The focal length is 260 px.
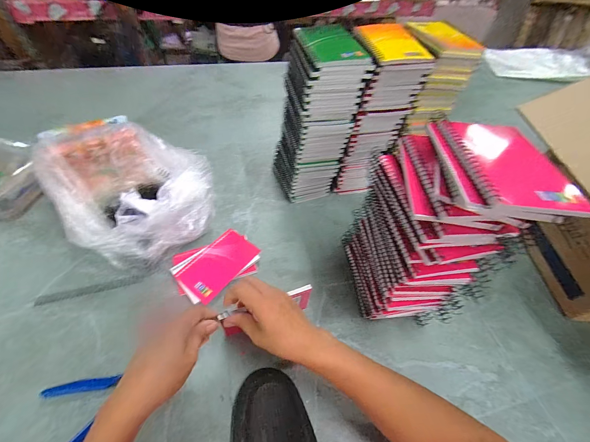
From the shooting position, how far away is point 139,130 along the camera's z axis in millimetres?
519

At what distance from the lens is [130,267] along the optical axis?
43.6 centimetres

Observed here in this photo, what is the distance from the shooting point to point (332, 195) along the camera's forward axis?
60.2 centimetres

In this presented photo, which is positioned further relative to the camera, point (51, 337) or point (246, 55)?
point (246, 55)

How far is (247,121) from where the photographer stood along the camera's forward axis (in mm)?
795

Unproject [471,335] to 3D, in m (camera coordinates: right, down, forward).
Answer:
(0.281, 0.182, 0.420)

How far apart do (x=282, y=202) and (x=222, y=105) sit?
461 millimetres

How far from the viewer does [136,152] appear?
525mm

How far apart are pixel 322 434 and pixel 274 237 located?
1.019 ft

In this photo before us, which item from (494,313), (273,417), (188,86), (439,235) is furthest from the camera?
(188,86)

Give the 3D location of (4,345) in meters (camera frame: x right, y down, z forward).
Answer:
(-0.410, 0.176, 0.372)

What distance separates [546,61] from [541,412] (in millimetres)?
1439

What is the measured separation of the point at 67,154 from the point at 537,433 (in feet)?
2.776

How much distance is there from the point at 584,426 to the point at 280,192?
0.600 metres

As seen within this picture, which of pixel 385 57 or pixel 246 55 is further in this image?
pixel 246 55

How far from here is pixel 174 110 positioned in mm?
773

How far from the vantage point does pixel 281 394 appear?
33.8cm

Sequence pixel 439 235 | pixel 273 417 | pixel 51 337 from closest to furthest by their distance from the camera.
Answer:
1. pixel 439 235
2. pixel 273 417
3. pixel 51 337

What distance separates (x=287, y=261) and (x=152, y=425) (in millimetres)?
293

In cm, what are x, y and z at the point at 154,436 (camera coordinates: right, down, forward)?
(-17.2, 26.4, 32.4)

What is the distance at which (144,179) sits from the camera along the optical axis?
1.844ft

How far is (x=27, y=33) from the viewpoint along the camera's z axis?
1.520 meters

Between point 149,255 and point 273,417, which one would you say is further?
point 149,255
